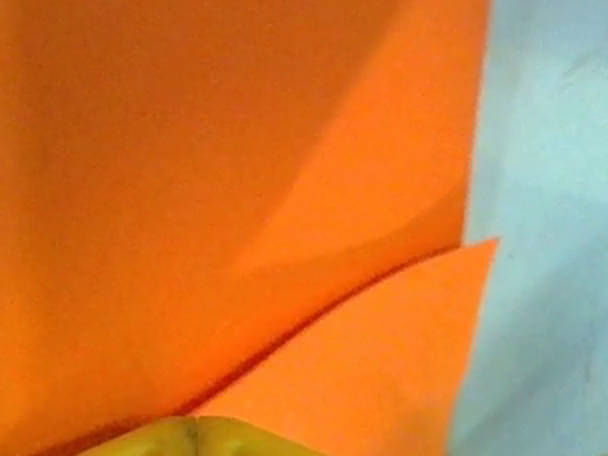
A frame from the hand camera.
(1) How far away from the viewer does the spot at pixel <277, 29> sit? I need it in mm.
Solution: 93 mm
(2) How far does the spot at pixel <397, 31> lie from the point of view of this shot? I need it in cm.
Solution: 11.2 cm
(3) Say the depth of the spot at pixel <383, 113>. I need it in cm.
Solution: 11.6 cm
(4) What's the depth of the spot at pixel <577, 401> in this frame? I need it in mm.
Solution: 243 mm
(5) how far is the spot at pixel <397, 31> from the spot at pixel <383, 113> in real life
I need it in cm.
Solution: 1.2 cm
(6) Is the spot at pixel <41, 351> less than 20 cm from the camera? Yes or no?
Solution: yes
